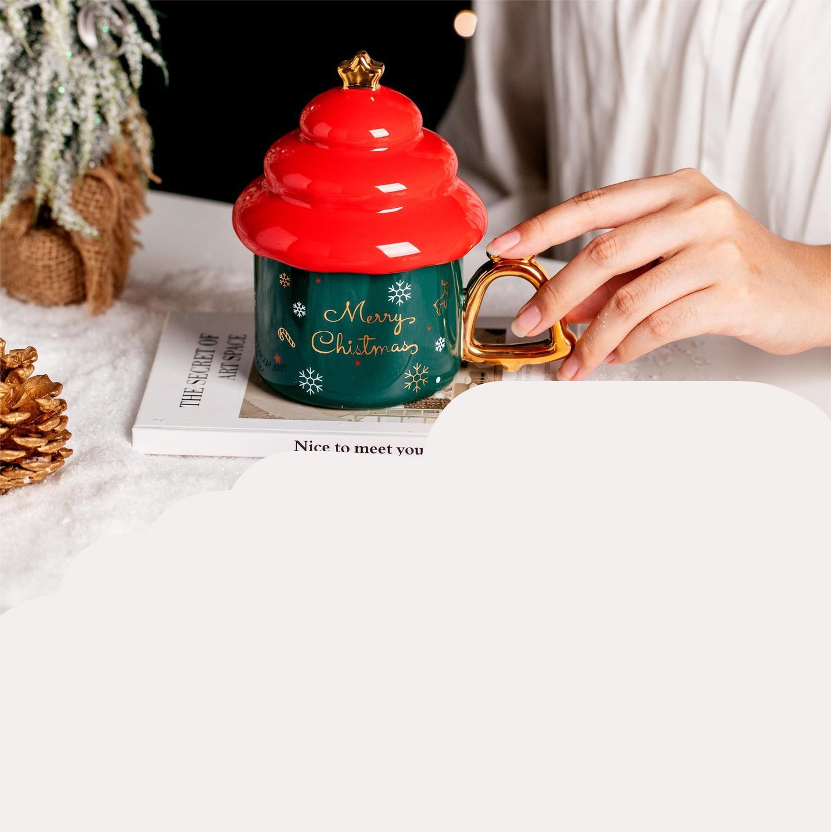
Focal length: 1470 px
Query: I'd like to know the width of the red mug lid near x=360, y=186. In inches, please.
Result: approx. 3.5 inches
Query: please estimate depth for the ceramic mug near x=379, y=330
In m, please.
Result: approx. 0.586 metres
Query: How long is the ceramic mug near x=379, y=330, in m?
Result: approx. 0.126 metres
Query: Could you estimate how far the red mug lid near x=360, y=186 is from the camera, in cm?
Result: approx. 56.7 centimetres
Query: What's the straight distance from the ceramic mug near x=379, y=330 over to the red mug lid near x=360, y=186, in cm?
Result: approx. 5.8 centimetres
